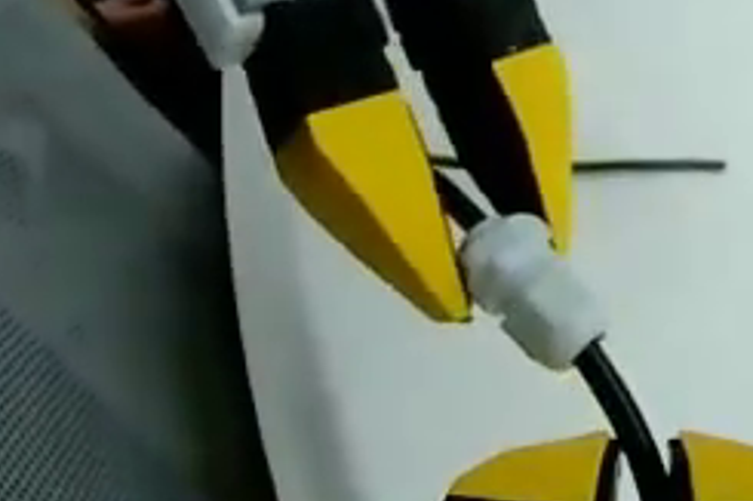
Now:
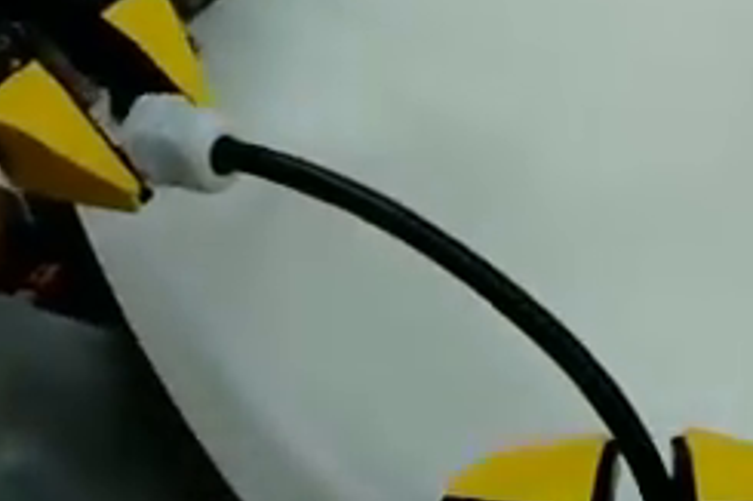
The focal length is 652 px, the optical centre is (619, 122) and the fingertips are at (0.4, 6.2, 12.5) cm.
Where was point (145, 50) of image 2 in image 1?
[528, 145]
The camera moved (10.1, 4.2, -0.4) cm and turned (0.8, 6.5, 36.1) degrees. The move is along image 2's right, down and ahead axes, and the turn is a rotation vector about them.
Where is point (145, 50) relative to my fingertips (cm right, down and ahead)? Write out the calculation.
Match in image 1: (528, 145)
Lens distortion: too large to triangulate
Depth by eye: about 13.6 cm
Right of the camera: about -12.3 cm
Down from the camera: about -1.9 cm
From the fingertips = (right, down, depth) - fingertips = (-12.3, -1.9, 13.6) - (0.4, 6.2, 12.5) = (-12.7, -8.1, 1.1) cm
Between the fingers? no
